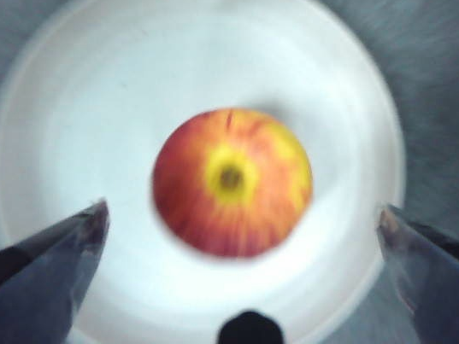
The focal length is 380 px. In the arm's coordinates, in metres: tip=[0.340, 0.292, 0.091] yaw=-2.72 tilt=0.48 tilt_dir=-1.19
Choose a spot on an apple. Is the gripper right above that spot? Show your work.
Apple: pixel (231, 182)
Going straight down, the gripper lands at: (243, 209)
Error right in the image ≈ -0.005 m
Error up in the image ≈ 0.010 m
Image right, in the arm's axes = (cos(yaw), sin(yaw)) = (cos(-2.72), sin(-2.72)) = (-0.912, -0.409)
Image up, in the arm's axes = (-sin(yaw), cos(yaw)) = (0.409, -0.912)
Move = error right * image right + error up * image up = -0.005 * (-0.912, -0.409) + 0.010 * (0.409, -0.912) = (0.009, -0.007) m
Target = tip + move = (0.340, 0.292) + (0.009, -0.007) = (0.349, 0.285) m
Distance to move = sqrt(0.009^2 + (-0.007)^2) = 0.011 m
Lined up (within 0.02 m)? 0.011 < 0.02, so yes
